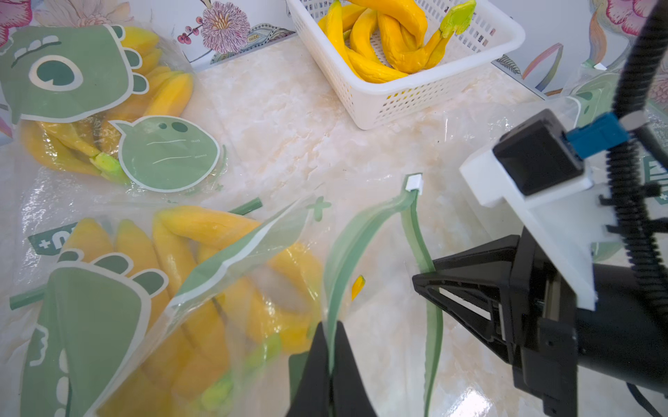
If I drew a straight line from the point at (539, 234) to the point at (105, 29), how long would it be in cm?
Around 48.5cm, point to point.
Say the depth of the point at (539, 234). Use cm.
Looks like 11.7cm.
Compared with the point at (161, 169), is the point at (171, 86) closer to the camera?
No.
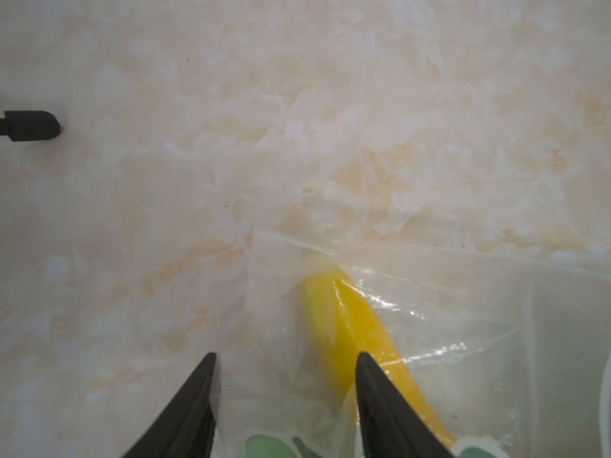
If I drew a straight line from the point at (467, 271) to the point at (396, 192), how long would it be in cm?
Around 5.9cm, point to point.
Say the depth of the point at (133, 327). Use cm.
Looks like 13.1cm.
Compared with the point at (396, 192), is the point at (159, 236) closer to the camera?
Yes.
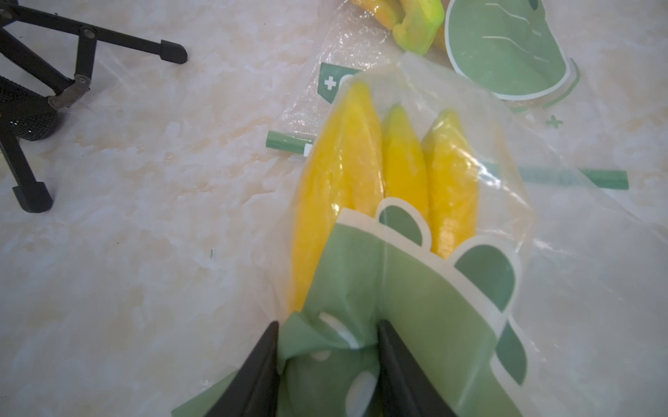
If I drew a straight line from the point at (257, 25) to the point at (228, 369), how long would it be in cm?
Around 28.7cm, point to point.
Say the depth of the point at (267, 290). Use cm.
Looks like 15.8cm.
Compared with the point at (228, 369), is the point at (211, 215) closer to the camera?
No.
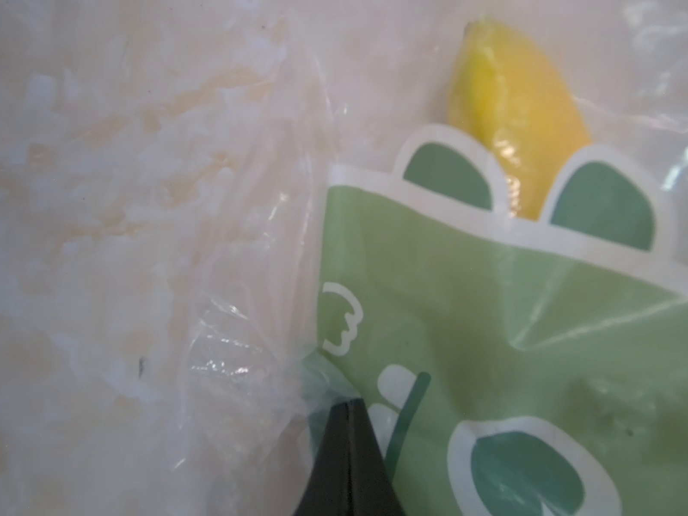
If I drew a straight line from the point at (671, 146) to the point at (366, 345), how long would it be in cm?
Around 13.5cm, point to point.
Say the depth of the point at (260, 495). Use cm.
Looks like 9.9cm.
